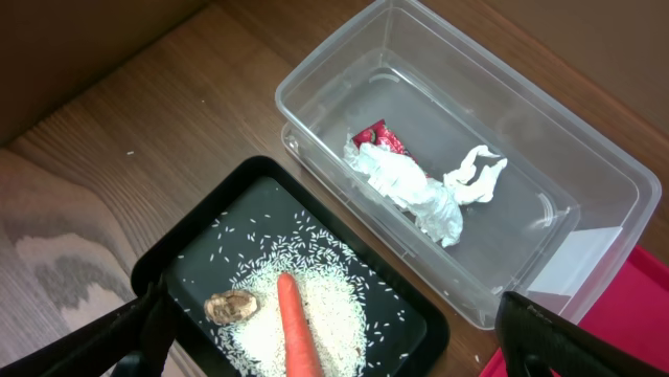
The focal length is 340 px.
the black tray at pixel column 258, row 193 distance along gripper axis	278 mm
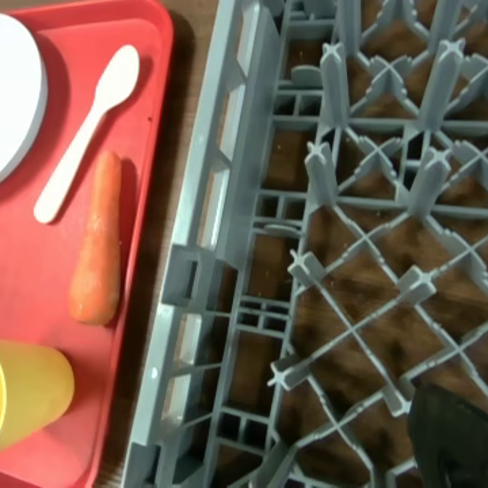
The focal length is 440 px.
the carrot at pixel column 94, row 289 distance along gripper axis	188 mm
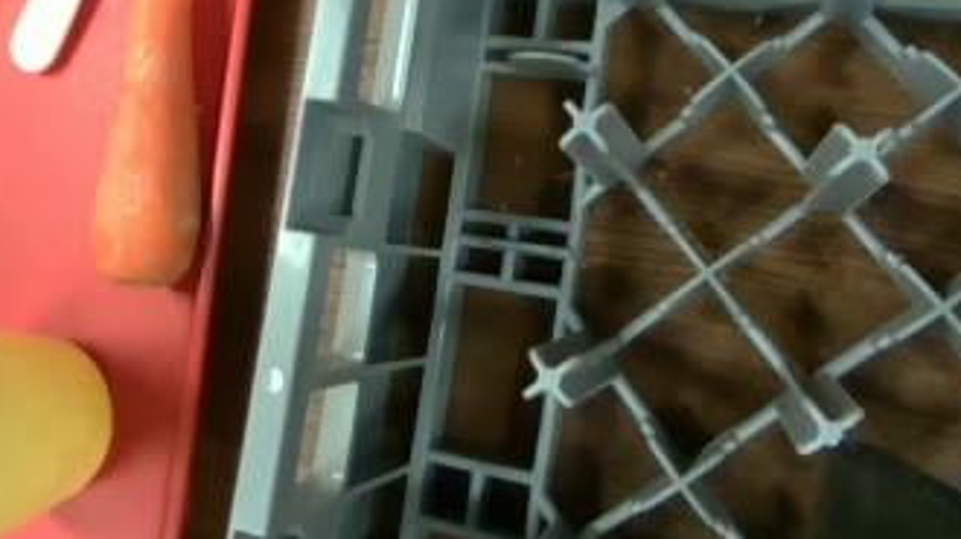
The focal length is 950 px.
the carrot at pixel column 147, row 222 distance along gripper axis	187 mm
